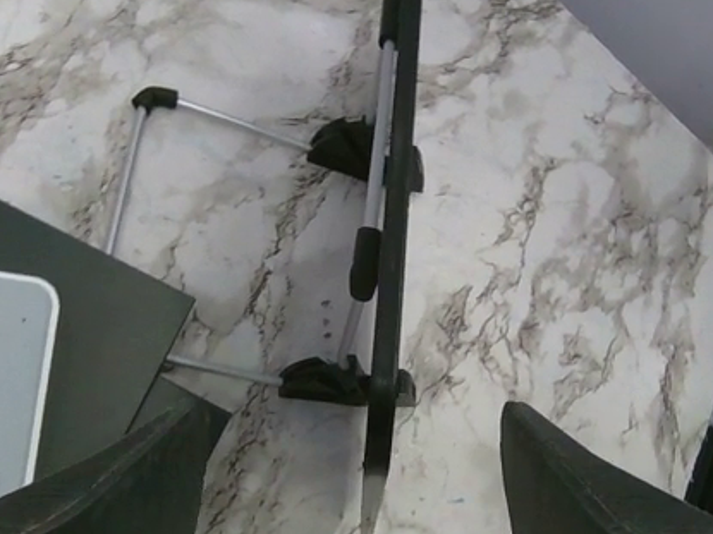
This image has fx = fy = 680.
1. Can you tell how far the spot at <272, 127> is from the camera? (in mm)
I'd estimate 412 mm.
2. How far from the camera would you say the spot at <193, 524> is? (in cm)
Somewhere near 13.4 cm.
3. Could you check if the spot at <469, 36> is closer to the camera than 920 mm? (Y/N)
Y
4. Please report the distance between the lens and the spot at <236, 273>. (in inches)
Depth: 14.4 in.
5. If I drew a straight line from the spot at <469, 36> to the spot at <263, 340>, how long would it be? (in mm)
My estimate is 298 mm.
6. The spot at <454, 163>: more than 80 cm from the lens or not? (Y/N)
N
